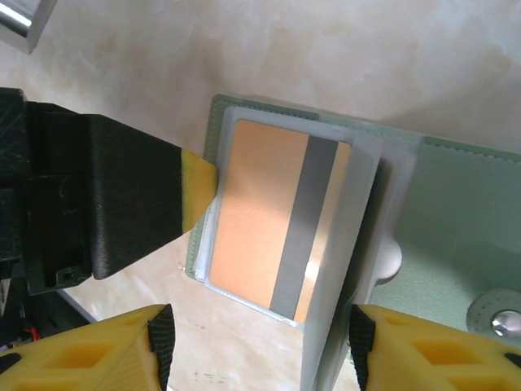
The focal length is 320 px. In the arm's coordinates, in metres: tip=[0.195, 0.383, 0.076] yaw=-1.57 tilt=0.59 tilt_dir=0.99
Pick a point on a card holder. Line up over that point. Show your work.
Card holder: at (464, 204)
Going straight down, the gripper lands at: (324, 262)
Error right in the picture ≈ 0.052 m
Error up in the picture ≈ 0.029 m
Picture right, in the arm's axes = (cos(yaw), sin(yaw)) = (cos(-1.57), sin(-1.57)) = (0.001, -1.000)
Picture up, in the arm's axes = (-sin(yaw), cos(yaw)) = (1.000, 0.001)
Move = error right × picture right + error up × picture up = 0.052 × (0.001, -1.000) + 0.029 × (1.000, 0.001) = (0.029, -0.052) m
Goal = tip + move = (0.195, 0.383) + (0.029, -0.052) = (0.224, 0.331) m
Distance to move = √(0.029² + (-0.052)²) = 0.060 m
Lined up before the move (within 0.02 m)? 0.060 ≥ 0.02, so no
